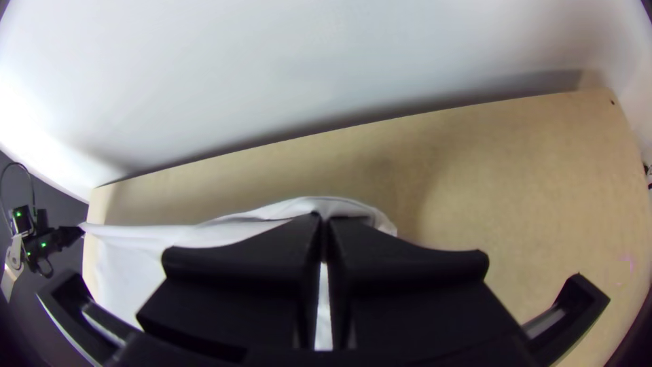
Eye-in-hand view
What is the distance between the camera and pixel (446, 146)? 15.8cm.
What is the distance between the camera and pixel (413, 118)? 17.9cm.
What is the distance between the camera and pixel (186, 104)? 21.7cm.
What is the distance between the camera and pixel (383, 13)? 14.3cm.
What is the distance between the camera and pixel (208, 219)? 21.3cm.
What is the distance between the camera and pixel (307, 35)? 16.0cm.
